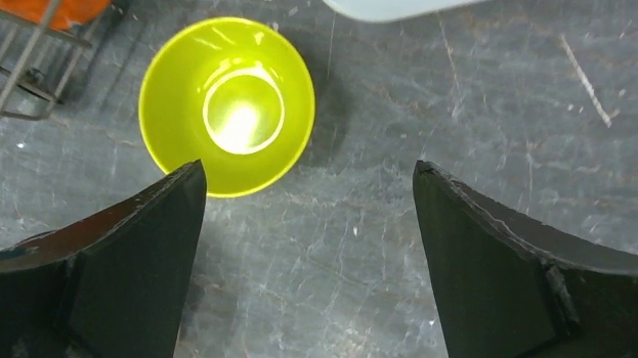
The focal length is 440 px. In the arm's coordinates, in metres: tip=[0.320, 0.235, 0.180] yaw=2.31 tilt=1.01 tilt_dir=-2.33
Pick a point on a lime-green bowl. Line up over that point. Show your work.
Lime-green bowl: at (226, 104)
Spot straight below the gripper: (337, 171)
Offset right in the image ≈ -0.079 m
Offset up in the image ≈ 0.048 m
Image right, in the arm's axes = (cos(yaw), sin(yaw)) = (cos(2.31), sin(2.31)) = (-0.674, 0.739)
Image up, in the arm's axes = (-sin(yaw), cos(yaw)) = (-0.739, -0.674)
Move = offset right × image right + offset up × image up = -0.079 × (-0.674, 0.739) + 0.048 × (-0.739, -0.674) = (0.018, -0.091) m
New position = tip + move = (0.320, 0.235) + (0.018, -0.091) = (0.338, 0.144) m
Distance to move = √(0.018² + (-0.091)²) = 0.093 m
Lined up already (within 0.02 m)? 0.093 ≥ 0.02, so no
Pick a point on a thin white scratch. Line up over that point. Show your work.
Thin white scratch: at (569, 53)
Spot straight below the gripper: (337, 171)
Offset right in the image ≈ 0.162 m
Offset up in the image ≈ 0.081 m
Image right, in the arm's axes = (cos(yaw), sin(yaw)) = (cos(2.31), sin(2.31)) = (-0.674, 0.739)
Image up, in the arm's axes = (-sin(yaw), cos(yaw)) = (-0.739, -0.674)
Move = offset right × image right + offset up × image up = 0.162 × (-0.674, 0.739) + 0.081 × (-0.739, -0.674) = (-0.169, 0.065) m
New position = tip + move = (0.320, 0.235) + (-0.169, 0.065) = (0.151, 0.300) m
Distance to move = √((-0.169)² + 0.065²) = 0.181 m
Lined up already (within 0.02 m)? 0.181 ≥ 0.02, so no
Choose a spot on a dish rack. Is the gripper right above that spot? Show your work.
Dish rack: at (24, 58)
Spot straight below the gripper: (337, 171)
Offset right in the image ≈ -0.168 m
Offset up in the image ≈ 0.062 m
Image right, in the arm's axes = (cos(yaw), sin(yaw)) = (cos(2.31), sin(2.31)) = (-0.674, 0.739)
Image up, in the arm's axes = (-sin(yaw), cos(yaw)) = (-0.739, -0.674)
Move = offset right × image right + offset up × image up = -0.168 × (-0.674, 0.739) + 0.062 × (-0.739, -0.674) = (0.067, -0.166) m
New position = tip + move = (0.320, 0.235) + (0.067, -0.166) = (0.387, 0.069) m
Distance to move = √(0.067² + (-0.166)²) = 0.179 m
Lined up (within 0.02 m)? 0.179 ≥ 0.02, so no
